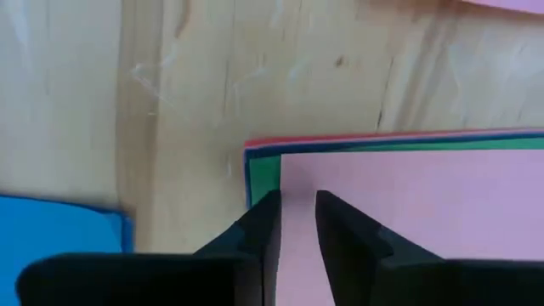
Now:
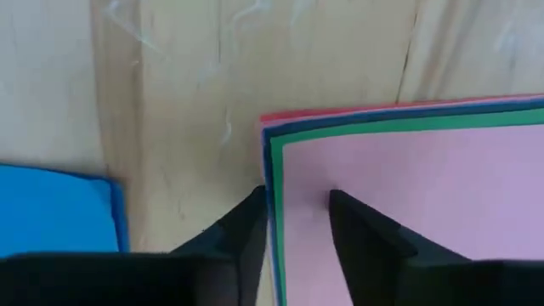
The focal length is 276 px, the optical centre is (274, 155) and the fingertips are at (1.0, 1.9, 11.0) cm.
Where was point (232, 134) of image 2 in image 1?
[231, 175]
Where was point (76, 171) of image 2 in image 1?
[92, 204]
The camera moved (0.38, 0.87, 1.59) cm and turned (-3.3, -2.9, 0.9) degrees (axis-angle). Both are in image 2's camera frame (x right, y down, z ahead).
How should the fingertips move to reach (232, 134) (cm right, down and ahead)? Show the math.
In image 1: (231, 175)
Lens distortion: small
Without the rotation = (231, 175) rotated by (3.3, 2.9, -0.9) degrees = (245, 160)
Disparity in y = 160 - 134 = 26 px
Pixels from centre = 160 - 155 = 5 px
Depth = (focal length * move down - pixels from centre * move ahead) / disparity = (276 * 0.87 - 5 * 1.59) / 26 = (240.12 - 7.95) / 26 = 232.17 / 26 = 8.9 cm
Right of the camera = (x - centre x) * depth / focal length = (232 - 274) * 8.9 / 276 = -1.4 cm
Down from the camera = (y - centre y) * depth / focal length = (134 - 155) * 8.9 / 276 = -0.7 cm
Offset = (right, down, depth) - fingertips = (-1.4, -0.7, 8.9) - (1.0, 1.9, 11.0) = (-2.4, -2.6, -2.1) cm
Would the fingertips close on that exact spot? no
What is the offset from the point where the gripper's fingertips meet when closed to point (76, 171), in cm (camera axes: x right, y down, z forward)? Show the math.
In image 1: (92, 204)
Lens distortion: small
Without the rotation = (92, 204) rotated by (3.3, 2.9, -0.9) degrees = (113, 189)
Disparity in x = 113 - 76 = 37 px
Pixels from centre = 113 - 274 = -161 px
Depth = (focal length * move right - pixels from centre * move ahead) / disparity = (276 * 0.38 - (-161) * 1.59) / 37 = (104.88 - (-255.99)) / 37 = 360.87 / 37 = 9.8 cm
Right of the camera = (x - centre x) * depth / focal length = (76 - 274) * 9.8 / 276 = -7.0 cm
Down from the camera = (y - centre y) * depth / focal length = (171 - 155) * 9.8 / 276 = 0.6 cm
Offset = (right, down, depth) - fingertips = (-7.0, 0.6, 9.8) - (1.0, 1.9, 11.0) = (-8.0, -1.3, -1.2) cm
Would the fingertips close on that exact spot? no
